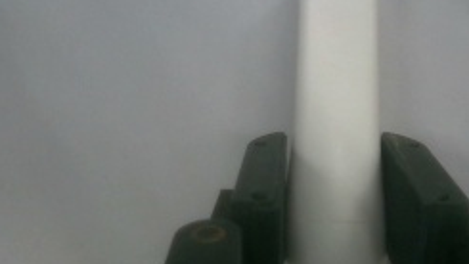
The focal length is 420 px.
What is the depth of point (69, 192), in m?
0.120
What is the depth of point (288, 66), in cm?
12.0
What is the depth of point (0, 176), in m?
0.123
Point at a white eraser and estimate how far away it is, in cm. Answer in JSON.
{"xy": [335, 100], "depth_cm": 8.0}
